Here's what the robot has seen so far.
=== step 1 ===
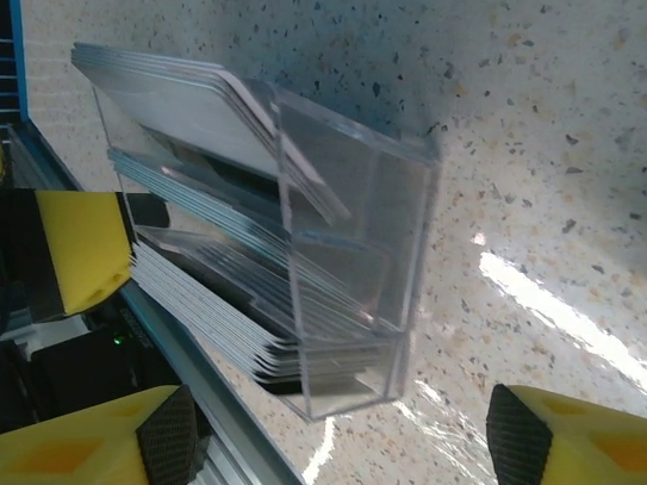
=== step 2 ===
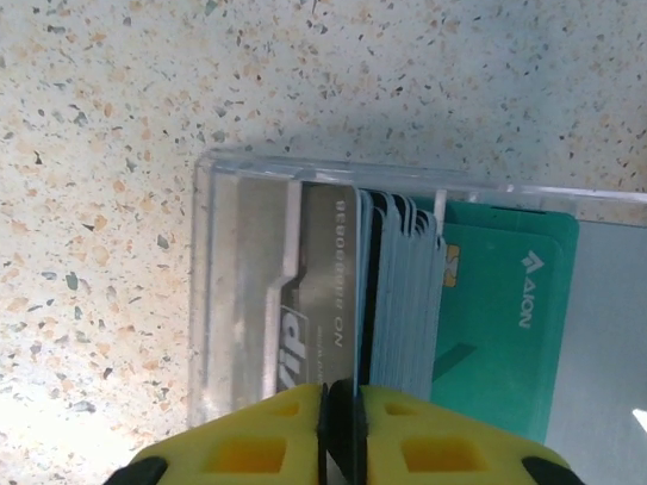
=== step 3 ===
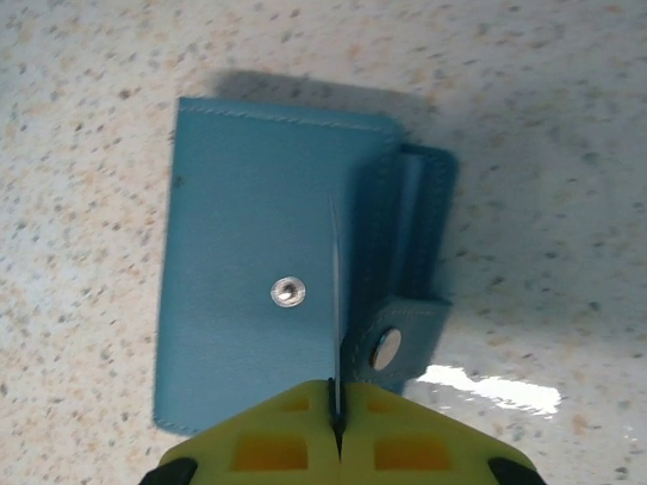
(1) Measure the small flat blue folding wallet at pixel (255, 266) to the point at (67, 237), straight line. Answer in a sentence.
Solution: I get 0.088 m.
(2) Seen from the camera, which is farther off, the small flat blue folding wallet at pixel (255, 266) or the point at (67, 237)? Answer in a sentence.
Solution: The farther one is the point at (67, 237).
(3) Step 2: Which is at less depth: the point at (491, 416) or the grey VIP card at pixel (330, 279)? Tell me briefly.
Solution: The grey VIP card at pixel (330, 279), it seems.
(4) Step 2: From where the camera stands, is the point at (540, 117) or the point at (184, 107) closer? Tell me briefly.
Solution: Looks like the point at (184, 107).
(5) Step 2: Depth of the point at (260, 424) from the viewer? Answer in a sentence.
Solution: It's about 0.074 m away.
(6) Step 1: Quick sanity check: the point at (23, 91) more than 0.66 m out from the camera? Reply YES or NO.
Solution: NO.
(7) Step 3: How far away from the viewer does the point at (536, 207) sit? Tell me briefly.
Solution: Looks like 0.125 m.
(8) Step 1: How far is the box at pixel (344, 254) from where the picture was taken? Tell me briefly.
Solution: Around 0.131 m.
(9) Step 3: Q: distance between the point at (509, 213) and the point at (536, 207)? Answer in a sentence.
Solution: My estimate is 0.007 m.
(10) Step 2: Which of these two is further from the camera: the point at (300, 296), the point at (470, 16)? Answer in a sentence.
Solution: The point at (470, 16) is the more distant one.
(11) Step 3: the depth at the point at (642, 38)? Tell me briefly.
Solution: Maybe 0.112 m.
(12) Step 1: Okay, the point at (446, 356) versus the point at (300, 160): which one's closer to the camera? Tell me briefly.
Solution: The point at (300, 160), by the look of it.
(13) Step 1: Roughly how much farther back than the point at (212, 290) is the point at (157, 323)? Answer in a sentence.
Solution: My estimate is 0.184 m.
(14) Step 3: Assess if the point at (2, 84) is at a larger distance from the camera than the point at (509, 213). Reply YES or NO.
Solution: YES.
